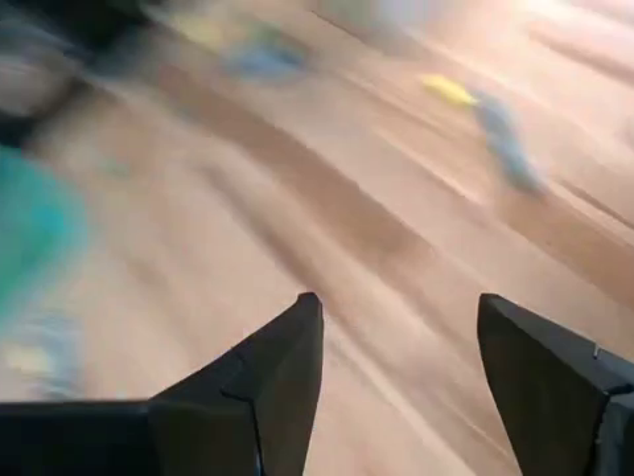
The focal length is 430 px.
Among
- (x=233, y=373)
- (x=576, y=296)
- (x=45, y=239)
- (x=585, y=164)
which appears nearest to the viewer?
(x=233, y=373)

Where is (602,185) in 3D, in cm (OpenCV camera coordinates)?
(19.0, -3.5, 26.2)

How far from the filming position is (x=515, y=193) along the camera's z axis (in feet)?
0.94

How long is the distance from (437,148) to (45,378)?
40.4 cm

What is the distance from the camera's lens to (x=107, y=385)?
15.15 inches

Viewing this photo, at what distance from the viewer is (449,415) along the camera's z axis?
0.26 metres

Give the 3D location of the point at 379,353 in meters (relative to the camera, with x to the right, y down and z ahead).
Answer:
(0.044, 0.079, 0.289)

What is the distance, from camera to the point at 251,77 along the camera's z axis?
1.474ft

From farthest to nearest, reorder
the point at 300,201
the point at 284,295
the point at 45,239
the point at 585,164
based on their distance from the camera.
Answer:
the point at 45,239 → the point at 300,201 → the point at 284,295 → the point at 585,164

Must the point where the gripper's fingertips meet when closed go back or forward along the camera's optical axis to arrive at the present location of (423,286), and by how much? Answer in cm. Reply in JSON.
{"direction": "forward", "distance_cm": 18.6}

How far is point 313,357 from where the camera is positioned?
88mm

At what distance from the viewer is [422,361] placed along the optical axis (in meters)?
0.28

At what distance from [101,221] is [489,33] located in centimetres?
41.7

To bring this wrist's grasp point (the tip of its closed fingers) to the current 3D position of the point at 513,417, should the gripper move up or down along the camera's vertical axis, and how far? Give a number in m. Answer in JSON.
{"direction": "down", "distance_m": 0.018}

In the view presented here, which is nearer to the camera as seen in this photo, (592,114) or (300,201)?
(592,114)

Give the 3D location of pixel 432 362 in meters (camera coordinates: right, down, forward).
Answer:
(0.076, 0.081, 0.272)

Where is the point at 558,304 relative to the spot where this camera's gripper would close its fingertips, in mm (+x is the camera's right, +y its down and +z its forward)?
(126, 23, 143)

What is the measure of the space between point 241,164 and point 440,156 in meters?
0.19

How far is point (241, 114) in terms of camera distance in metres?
0.44

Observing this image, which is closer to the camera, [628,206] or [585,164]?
[628,206]

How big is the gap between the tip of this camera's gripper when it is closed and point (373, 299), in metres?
0.20

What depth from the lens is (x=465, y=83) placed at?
0.34 m

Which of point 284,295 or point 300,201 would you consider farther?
point 300,201

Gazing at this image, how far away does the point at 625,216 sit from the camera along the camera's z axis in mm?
250

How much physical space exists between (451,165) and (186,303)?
247 mm

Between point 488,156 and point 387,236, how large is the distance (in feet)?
0.31

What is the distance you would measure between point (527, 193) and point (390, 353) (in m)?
0.15
